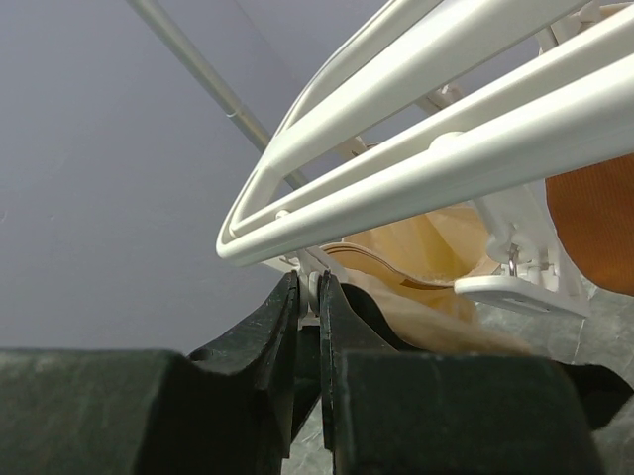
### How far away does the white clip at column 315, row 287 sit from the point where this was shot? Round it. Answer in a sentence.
I'd estimate 13 cm.

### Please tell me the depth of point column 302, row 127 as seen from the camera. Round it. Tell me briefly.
Maybe 18 cm.

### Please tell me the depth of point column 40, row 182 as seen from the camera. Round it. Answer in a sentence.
It's roughly 51 cm from the lens.

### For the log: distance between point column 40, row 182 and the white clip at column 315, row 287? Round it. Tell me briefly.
Close to 54 cm.

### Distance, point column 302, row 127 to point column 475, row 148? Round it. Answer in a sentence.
They're about 12 cm apart.

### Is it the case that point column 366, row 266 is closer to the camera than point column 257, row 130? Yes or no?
Yes

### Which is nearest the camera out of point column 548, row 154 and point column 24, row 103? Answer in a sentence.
I'd say point column 548, row 154.

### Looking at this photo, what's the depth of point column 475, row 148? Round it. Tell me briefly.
8 cm, roughly.

